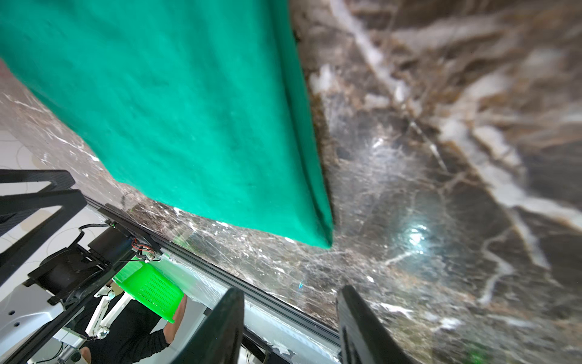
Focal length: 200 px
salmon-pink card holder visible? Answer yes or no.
No
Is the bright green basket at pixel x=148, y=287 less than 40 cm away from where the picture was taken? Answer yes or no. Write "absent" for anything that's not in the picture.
No
